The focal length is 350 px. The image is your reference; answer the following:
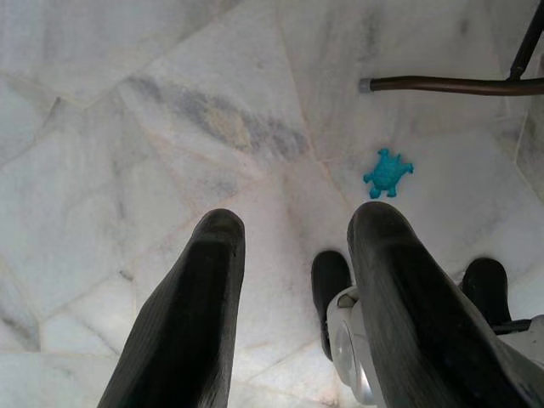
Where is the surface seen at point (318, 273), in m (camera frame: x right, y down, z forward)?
(0.075, 0.122, 0.603)

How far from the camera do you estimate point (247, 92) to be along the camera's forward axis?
645 millimetres

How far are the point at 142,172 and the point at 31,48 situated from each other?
360mm

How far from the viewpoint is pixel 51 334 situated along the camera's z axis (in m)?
0.665

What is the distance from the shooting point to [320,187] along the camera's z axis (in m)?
0.624

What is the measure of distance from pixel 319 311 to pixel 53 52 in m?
0.729

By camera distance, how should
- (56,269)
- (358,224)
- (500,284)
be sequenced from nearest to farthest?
(358,224), (500,284), (56,269)

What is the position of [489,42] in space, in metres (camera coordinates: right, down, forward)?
(0.380, -0.285, 0.612)

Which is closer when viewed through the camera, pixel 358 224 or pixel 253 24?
pixel 358 224

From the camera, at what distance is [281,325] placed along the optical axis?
2.051ft

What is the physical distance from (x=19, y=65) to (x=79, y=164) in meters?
0.250

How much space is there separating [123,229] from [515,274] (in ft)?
2.332

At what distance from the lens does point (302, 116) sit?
634 mm

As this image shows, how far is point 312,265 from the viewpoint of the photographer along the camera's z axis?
62.2 cm

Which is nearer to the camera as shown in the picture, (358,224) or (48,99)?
(358,224)

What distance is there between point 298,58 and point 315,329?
1.619ft

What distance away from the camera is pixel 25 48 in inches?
27.98

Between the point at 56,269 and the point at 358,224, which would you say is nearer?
the point at 358,224

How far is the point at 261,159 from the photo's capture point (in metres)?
0.637

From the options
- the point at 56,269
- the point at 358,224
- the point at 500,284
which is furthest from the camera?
the point at 56,269

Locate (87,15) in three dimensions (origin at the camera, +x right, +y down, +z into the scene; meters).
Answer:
(-0.377, -0.376, 0.694)

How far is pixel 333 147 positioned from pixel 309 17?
245 mm

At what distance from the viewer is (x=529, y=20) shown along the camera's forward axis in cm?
62.2
